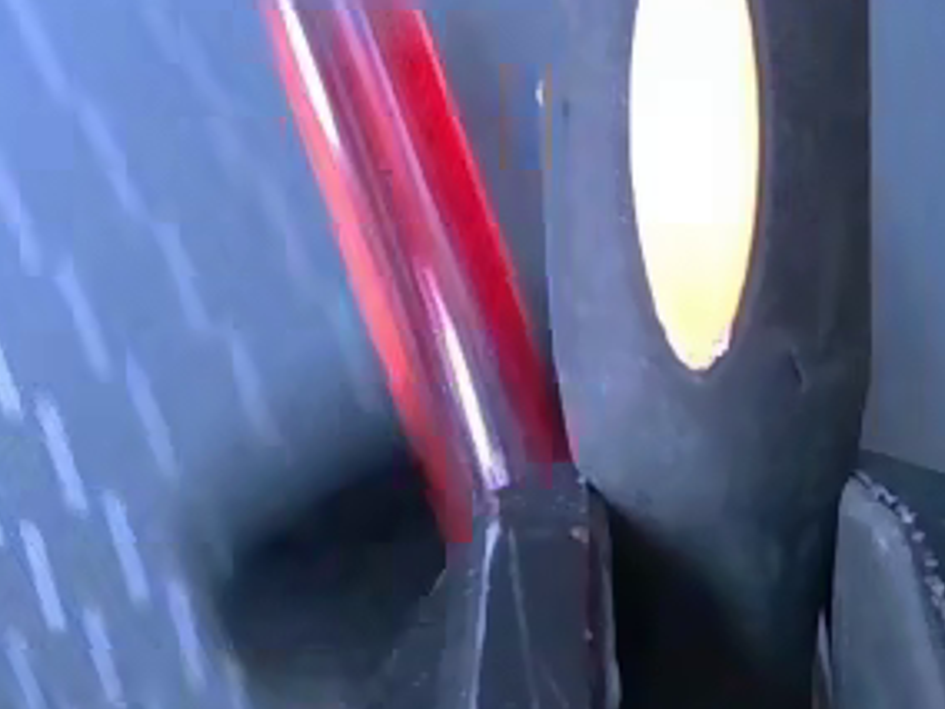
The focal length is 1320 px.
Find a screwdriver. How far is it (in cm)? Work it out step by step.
Position in the image: (713, 91)
Edges: (570, 429), (860, 429)
Size in pixels = 860 - 570 = 290 px
True size: about 2.0 cm
Depth = focal length * true size / size in pixels = 1320 * 2.0 / 290 = 9.1 cm
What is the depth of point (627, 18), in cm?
8.9
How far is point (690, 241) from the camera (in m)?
0.09
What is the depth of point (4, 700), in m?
0.27
